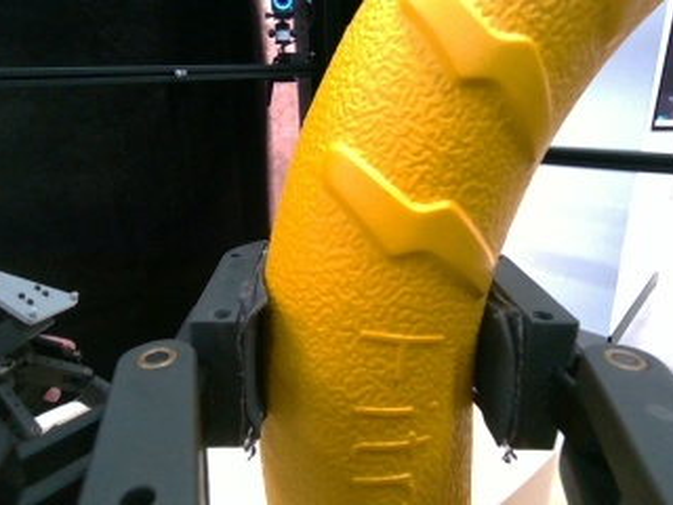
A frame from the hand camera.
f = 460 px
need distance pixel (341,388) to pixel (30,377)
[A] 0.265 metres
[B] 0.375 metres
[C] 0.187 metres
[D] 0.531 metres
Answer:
[B]
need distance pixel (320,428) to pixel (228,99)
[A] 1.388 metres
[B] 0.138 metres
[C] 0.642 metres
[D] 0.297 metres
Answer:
[A]
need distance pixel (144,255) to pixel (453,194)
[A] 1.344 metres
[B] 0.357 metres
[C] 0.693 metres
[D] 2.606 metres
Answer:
[A]
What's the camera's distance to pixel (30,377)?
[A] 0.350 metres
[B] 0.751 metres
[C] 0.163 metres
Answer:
[A]
